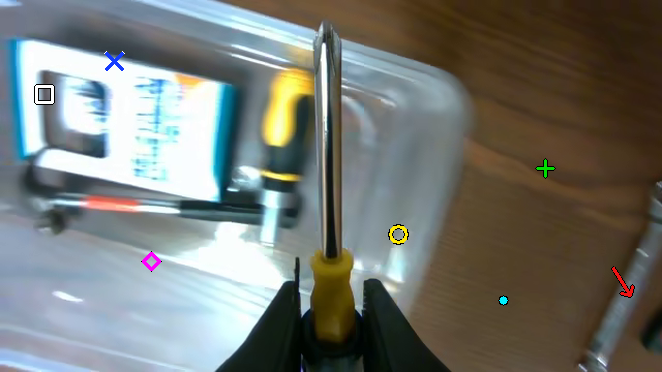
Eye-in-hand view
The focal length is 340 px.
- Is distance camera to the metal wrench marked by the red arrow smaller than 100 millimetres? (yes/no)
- No
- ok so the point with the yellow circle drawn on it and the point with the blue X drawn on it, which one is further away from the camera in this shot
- The point with the yellow circle drawn on it
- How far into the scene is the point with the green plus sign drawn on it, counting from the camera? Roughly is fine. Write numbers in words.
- Two hundred thirty-two millimetres
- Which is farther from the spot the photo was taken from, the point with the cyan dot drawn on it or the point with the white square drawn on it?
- The point with the cyan dot drawn on it
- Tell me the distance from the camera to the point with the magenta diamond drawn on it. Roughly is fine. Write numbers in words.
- Two hundred sixty millimetres
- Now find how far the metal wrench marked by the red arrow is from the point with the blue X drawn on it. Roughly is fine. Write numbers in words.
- Three hundred ninety-six millimetres
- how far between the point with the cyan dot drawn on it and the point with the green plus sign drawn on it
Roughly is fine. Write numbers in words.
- One hundred six millimetres
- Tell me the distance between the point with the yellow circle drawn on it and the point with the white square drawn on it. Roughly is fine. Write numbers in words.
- Two hundred fifty-one millimetres
